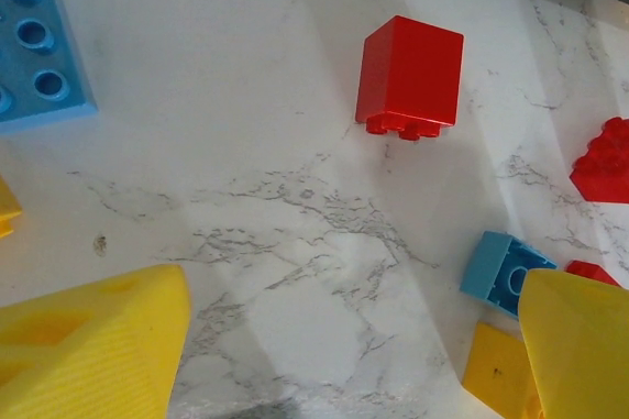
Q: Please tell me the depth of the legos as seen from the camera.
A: About 16.7 cm
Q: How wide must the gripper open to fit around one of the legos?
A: About 4.3 cm
